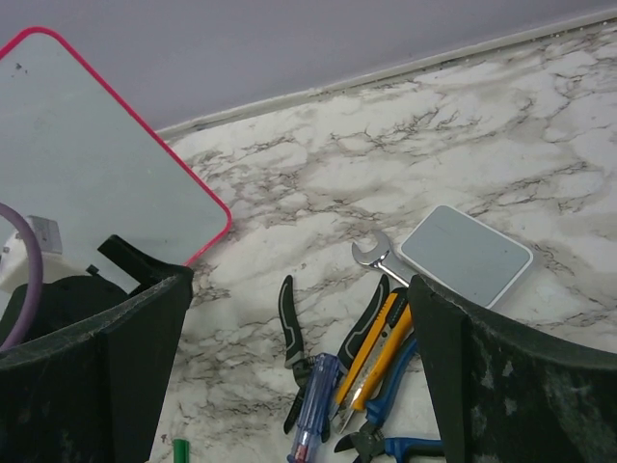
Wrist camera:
Checking: how far is the point at (390, 27) from my camera right now in cm? 51.8
Judging by depth only, is the point at (310, 158) nearer to the viewer than the point at (468, 194)? Reply YES or NO. NO.
Is the point at (330, 326) more distant from the camera than 87 centimeters? Reply YES or NO. NO.
depth from camera for the point at (211, 354)
(in cm) 44.2
I want to know how far the point at (589, 72) is from the camera. (in cm) 40.3
Is the separation between the point at (323, 268) and the camera under 60 centimeters? Reply YES or NO. YES.
Please compute the straight-line distance between the point at (589, 72) and the point at (468, 194). (in cm) 19.0
